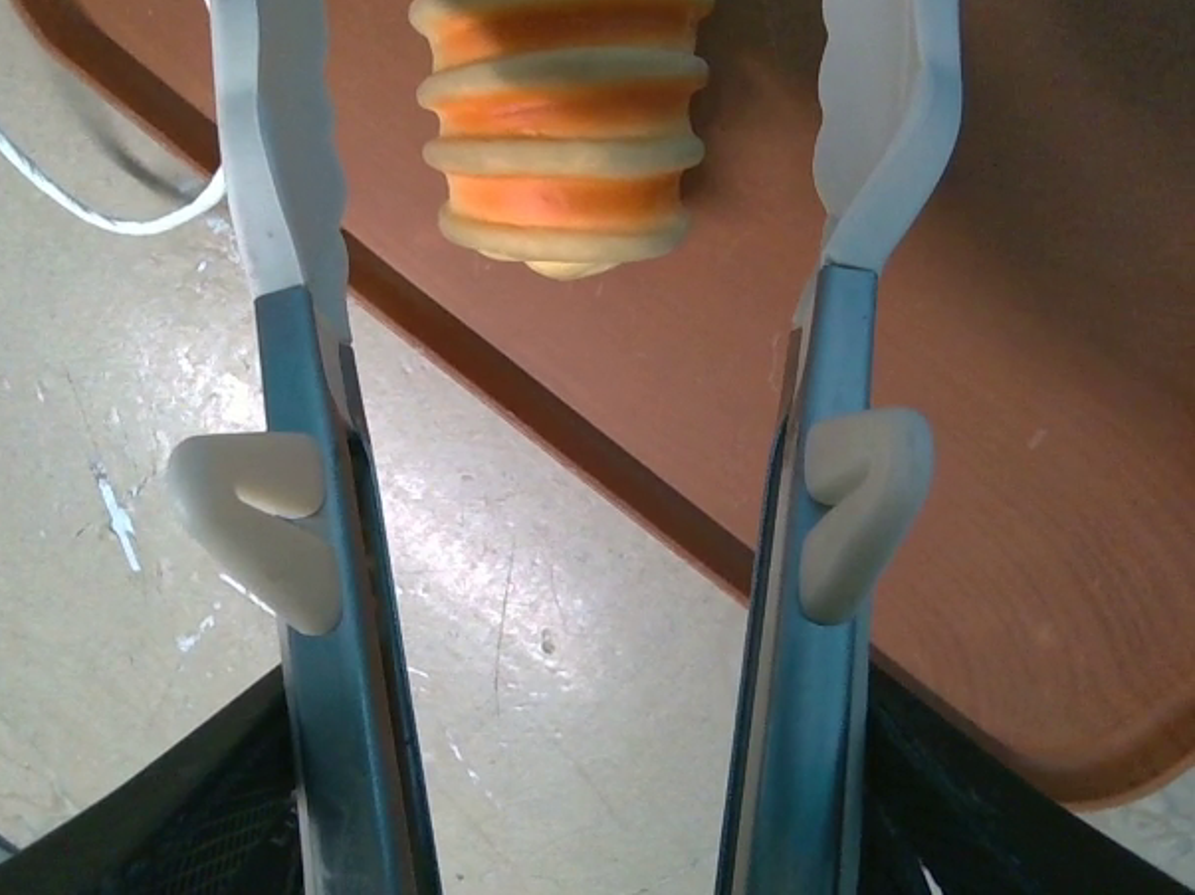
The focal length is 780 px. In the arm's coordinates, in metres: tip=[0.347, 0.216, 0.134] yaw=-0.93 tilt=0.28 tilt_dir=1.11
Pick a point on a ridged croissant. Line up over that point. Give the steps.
Ridged croissant: pixel (553, 163)
Where the gripper would land: (632, 432)
Offset right in the picture ≈ -0.011 m
Offset up in the picture ≈ 0.066 m
Picture right, in the arm's axes = (cos(yaw), sin(yaw)) = (cos(-0.93), sin(-0.93)) = (0.598, -0.802)
Picture up, in the arm's axes = (-sin(yaw), cos(yaw)) = (0.802, 0.598)
Move = offset right · picture right + offset up · picture up = -0.011 · (0.598, -0.802) + 0.066 · (0.802, 0.598) = (0.046, 0.048) m
Target = tip + move = (0.347, 0.216) + (0.046, 0.048) = (0.393, 0.264) m
Distance to move = √(0.046² + 0.048²) = 0.066 m
Lined up to begin with (within 0.02 m)? 0.066 ≥ 0.02, so no
